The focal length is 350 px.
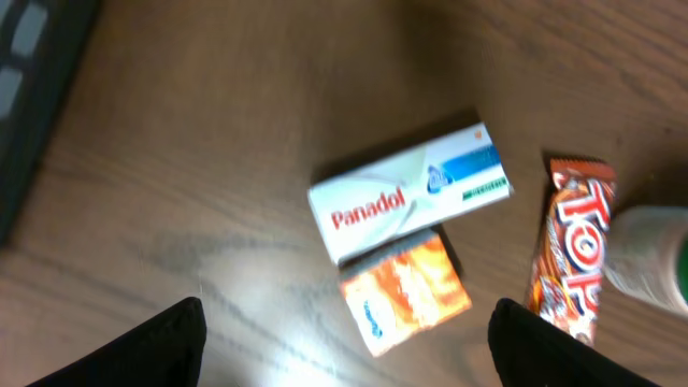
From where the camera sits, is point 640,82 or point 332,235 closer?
point 332,235

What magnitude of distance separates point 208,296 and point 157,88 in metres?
0.15

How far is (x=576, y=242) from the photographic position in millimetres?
229

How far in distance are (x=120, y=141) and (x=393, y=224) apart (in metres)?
0.19

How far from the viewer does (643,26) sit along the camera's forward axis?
251mm

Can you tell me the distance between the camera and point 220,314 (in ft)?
0.80

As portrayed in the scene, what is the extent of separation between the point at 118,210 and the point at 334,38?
0.19 meters

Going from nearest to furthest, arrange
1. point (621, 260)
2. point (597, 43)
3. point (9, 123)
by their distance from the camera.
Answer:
point (9, 123)
point (621, 260)
point (597, 43)

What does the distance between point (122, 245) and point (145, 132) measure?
0.08 meters

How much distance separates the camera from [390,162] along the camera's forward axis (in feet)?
0.72

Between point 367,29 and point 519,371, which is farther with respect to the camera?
point 367,29

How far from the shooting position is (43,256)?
238 mm

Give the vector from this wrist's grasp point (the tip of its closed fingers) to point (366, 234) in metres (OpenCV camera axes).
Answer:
(0.013, -0.008, 0.125)

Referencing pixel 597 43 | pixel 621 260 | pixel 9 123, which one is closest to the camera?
pixel 9 123

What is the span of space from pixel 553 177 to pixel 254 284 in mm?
219

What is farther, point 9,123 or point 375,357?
point 375,357

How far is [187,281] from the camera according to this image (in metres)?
0.24

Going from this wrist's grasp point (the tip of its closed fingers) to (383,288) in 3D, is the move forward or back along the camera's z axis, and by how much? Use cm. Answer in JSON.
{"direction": "forward", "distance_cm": 12.4}

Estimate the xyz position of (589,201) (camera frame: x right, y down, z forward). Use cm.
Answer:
(16.0, 0.5, 22.8)

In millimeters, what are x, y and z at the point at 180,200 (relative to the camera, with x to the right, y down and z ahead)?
(-116, 5, 241)

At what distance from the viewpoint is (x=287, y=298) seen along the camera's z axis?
246 millimetres

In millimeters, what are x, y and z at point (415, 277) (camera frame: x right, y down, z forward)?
(43, 53, 219)

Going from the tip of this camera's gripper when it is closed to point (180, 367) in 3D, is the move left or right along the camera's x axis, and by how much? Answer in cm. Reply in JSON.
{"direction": "left", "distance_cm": 3.9}

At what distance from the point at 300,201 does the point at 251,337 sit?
102 millimetres

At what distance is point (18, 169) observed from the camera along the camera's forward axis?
220mm

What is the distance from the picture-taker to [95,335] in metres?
0.24

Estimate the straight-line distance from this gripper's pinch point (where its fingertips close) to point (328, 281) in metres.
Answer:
0.15
